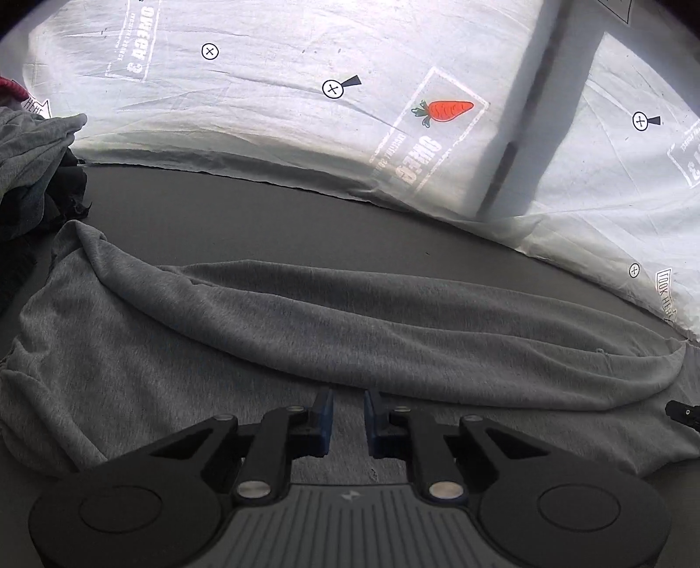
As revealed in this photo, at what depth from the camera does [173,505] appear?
0.167 ft

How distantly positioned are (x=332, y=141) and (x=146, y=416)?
40.1 centimetres

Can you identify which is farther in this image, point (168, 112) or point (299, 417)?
point (168, 112)

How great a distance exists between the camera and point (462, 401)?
0.229 m

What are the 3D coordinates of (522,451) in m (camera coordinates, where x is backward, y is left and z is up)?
(-0.076, -0.048, -0.037)

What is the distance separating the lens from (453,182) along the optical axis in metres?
0.399

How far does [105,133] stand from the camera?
397 millimetres

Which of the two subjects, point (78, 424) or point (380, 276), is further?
point (380, 276)

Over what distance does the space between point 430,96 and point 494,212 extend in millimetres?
179

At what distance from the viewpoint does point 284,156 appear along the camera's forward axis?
1.389ft

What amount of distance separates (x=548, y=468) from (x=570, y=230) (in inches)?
19.06

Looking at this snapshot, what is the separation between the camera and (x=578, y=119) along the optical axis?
268 mm

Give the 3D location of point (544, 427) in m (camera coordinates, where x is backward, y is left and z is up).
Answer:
(-0.230, -0.165, -0.091)

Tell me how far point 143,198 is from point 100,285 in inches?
7.69

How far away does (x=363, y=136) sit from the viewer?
15.33 inches

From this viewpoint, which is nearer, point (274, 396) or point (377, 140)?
point (274, 396)

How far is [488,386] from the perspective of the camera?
23.5cm

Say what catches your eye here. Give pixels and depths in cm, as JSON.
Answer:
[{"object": "white printed sheet", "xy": [306, 88], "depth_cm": 34.9}, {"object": "grey knit garment", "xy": [306, 332], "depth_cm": 24.2}, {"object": "dark table", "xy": [306, 219], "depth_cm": 37.2}]
